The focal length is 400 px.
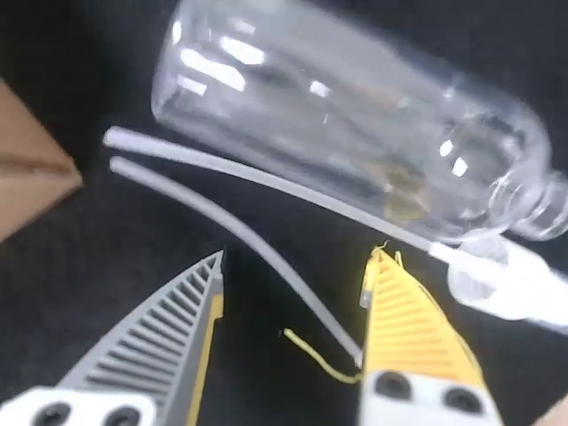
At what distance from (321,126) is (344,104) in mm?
11

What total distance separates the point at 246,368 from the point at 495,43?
14.1 cm

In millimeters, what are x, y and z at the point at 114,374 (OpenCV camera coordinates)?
(-32, 33, 82)

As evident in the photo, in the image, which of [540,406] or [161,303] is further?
[540,406]

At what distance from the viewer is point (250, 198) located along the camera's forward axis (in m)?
0.135

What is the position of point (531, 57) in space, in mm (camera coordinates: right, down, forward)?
(90, -53, 141)

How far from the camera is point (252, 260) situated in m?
0.136

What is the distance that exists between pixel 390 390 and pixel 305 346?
0.061 meters

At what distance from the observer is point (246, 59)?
13.4cm

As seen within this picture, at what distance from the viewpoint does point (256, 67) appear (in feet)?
0.439

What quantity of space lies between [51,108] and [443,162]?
130 millimetres

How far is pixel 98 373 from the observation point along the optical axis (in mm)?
82

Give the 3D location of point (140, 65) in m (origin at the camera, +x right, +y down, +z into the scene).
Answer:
(-0.043, -0.047, 0.132)

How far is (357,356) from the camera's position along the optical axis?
14.0 centimetres

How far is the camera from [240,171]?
135mm

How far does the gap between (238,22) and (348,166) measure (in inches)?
2.36

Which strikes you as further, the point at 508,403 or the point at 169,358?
the point at 508,403

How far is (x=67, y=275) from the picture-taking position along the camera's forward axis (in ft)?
0.429

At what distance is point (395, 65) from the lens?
13.7 cm

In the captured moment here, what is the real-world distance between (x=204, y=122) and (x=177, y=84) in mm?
15
